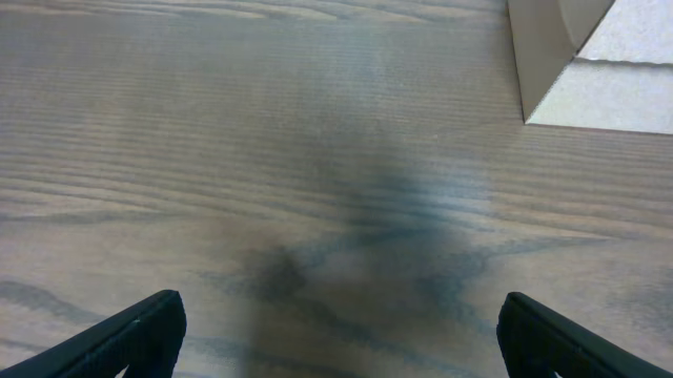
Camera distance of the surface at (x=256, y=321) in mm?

181

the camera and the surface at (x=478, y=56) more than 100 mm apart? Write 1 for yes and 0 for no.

1

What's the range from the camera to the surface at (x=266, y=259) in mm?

195

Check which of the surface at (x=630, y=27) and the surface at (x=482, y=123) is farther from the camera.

surface at (x=482, y=123)

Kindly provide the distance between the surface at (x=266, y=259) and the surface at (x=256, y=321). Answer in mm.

34

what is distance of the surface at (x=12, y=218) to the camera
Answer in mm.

212

